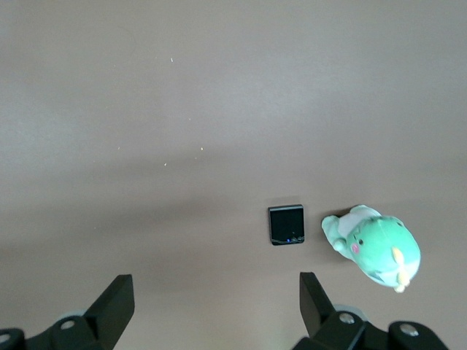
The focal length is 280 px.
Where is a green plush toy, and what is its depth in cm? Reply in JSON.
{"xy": [373, 240], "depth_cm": 43.6}
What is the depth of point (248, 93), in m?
0.551
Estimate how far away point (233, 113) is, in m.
0.558
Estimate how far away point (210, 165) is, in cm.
57.8
